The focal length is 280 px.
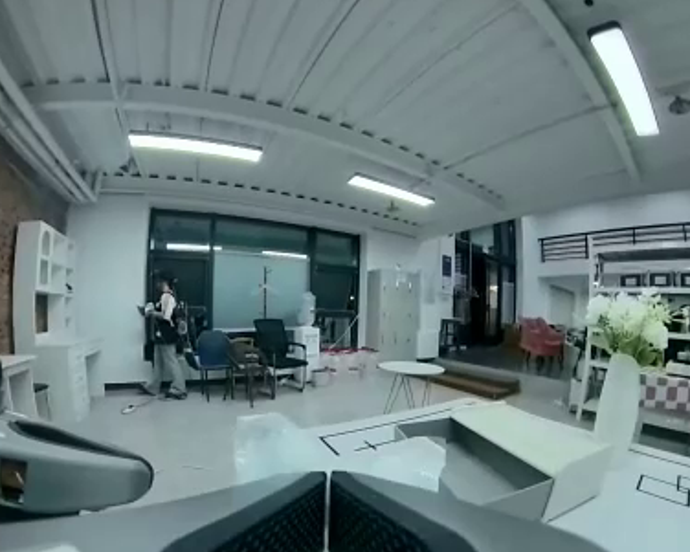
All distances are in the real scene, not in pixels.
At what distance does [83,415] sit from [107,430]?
0.483 m

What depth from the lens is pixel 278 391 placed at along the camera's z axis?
320.3 centimetres

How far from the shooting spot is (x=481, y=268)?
5025mm

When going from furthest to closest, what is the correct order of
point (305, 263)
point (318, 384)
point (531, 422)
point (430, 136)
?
point (305, 263)
point (318, 384)
point (430, 136)
point (531, 422)

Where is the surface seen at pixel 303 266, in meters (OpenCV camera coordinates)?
(-0.691, -0.164, 4.640)

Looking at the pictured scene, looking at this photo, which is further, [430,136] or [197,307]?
[197,307]

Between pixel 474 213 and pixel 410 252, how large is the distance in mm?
1405

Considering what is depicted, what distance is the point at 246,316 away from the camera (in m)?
3.962

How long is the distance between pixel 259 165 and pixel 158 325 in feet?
7.287

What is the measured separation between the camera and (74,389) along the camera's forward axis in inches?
65.36

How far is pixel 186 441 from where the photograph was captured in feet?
5.478

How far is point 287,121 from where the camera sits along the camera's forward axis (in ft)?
7.443

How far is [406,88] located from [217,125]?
1.701 m

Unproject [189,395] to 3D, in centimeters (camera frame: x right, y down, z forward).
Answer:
(-185.7, 136.4, 276.9)

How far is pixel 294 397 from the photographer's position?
3.009 metres

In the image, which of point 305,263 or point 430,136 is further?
point 305,263

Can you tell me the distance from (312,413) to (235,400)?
3.130 ft

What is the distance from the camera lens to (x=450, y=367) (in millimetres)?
4238

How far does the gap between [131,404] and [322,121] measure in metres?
3.420

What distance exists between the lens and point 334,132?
2.504 meters

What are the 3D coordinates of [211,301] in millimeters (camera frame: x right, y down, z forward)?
(-1924, 324, 3727)

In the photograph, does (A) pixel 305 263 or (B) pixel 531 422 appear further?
(A) pixel 305 263

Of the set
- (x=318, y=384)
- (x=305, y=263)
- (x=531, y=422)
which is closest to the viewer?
(x=531, y=422)
